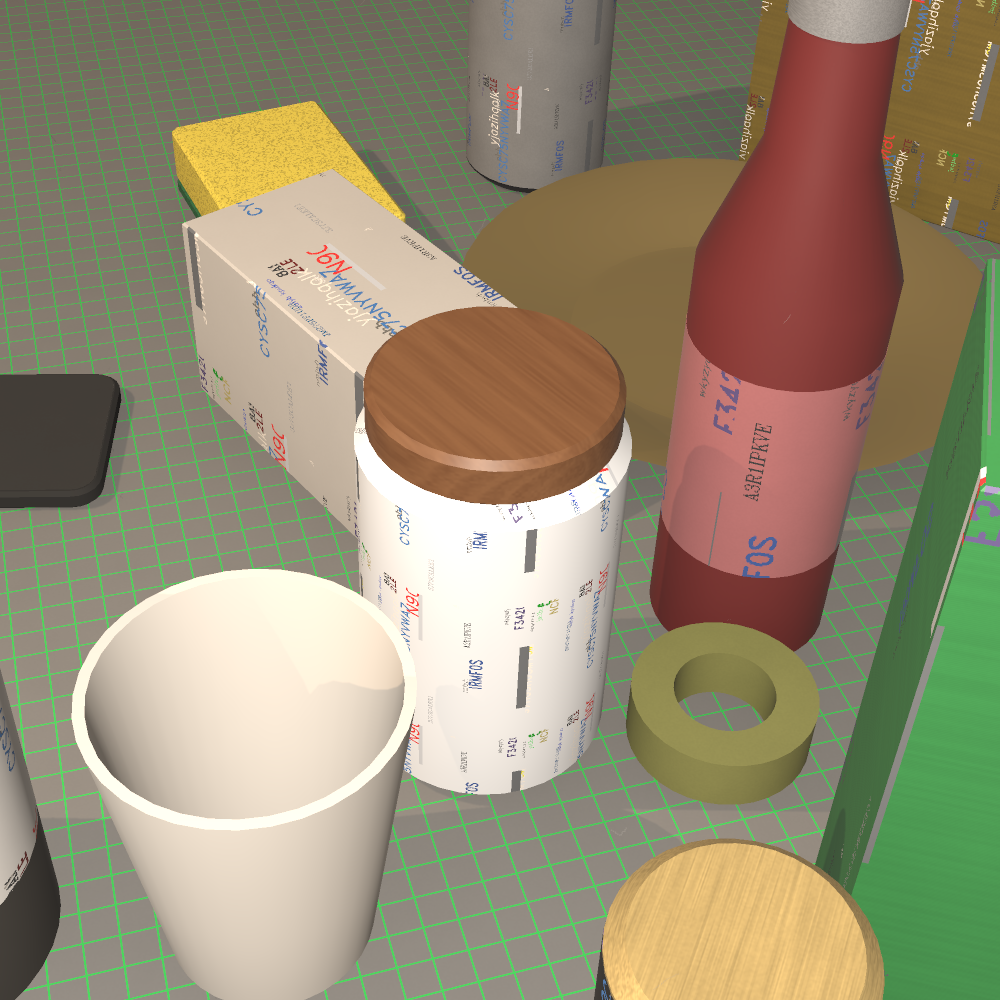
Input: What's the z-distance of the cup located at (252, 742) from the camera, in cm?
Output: 44.7 centimeters
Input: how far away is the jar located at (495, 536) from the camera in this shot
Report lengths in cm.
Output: 40.5 centimeters
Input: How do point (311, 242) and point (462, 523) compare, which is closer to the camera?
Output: Point (462, 523)
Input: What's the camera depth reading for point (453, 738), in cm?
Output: 46.1 centimeters
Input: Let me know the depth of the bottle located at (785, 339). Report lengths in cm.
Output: 43.9 centimeters
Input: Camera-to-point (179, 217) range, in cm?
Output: 71.7 centimeters
